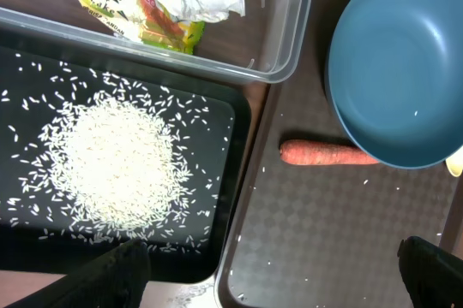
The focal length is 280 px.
**Question:** Must the end effector translate rightward to align with the black tray at pixel column 57, row 255?
**Answer:** No

**Question:** Must the end effector translate rightward to align with the carrot at pixel column 301, row 152?
**Answer:** Yes

**Question:** From the fingertips, how far forward (along the gripper axis) is the carrot at pixel column 301, row 152?
**Answer:** 188 mm

**Question:** Would a 90 mm advance of the TCP along its approach vector fall short of the black tray at pixel column 57, row 255?
**Answer:** Yes

